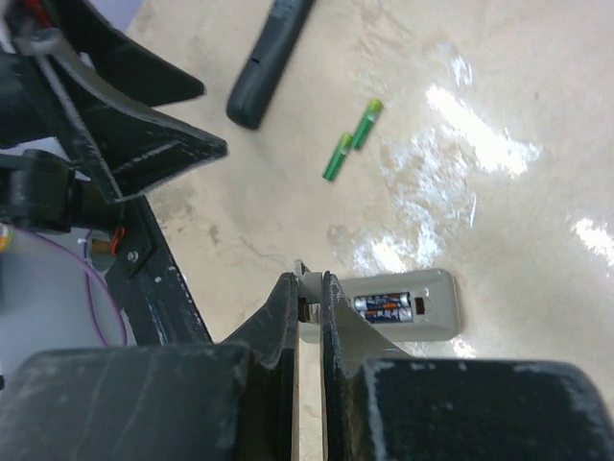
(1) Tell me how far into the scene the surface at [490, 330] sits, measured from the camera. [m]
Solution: The camera sees the surface at [490, 330] at a depth of 0.251 m.
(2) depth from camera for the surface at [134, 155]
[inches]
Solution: The camera sees the surface at [134, 155] at a depth of 9.4 in.
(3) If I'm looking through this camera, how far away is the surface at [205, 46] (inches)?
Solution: The surface at [205, 46] lies at roughly 18.2 in from the camera.
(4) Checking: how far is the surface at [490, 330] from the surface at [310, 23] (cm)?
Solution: Going straight from the surface at [490, 330] to the surface at [310, 23] covers 32.1 cm.
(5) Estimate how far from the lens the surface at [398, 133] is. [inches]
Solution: Measured from the camera, the surface at [398, 133] is 12.0 in away.
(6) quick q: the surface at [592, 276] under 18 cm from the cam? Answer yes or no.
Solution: no
